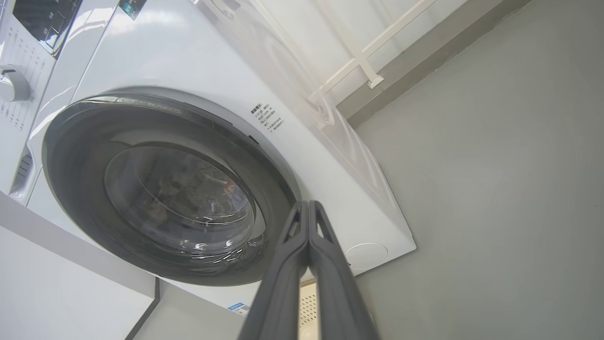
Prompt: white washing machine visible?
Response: Yep

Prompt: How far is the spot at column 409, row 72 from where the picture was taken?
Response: 92.9 centimetres

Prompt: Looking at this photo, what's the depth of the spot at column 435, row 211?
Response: 55.2 centimetres

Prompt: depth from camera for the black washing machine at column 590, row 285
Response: Black washing machine not visible

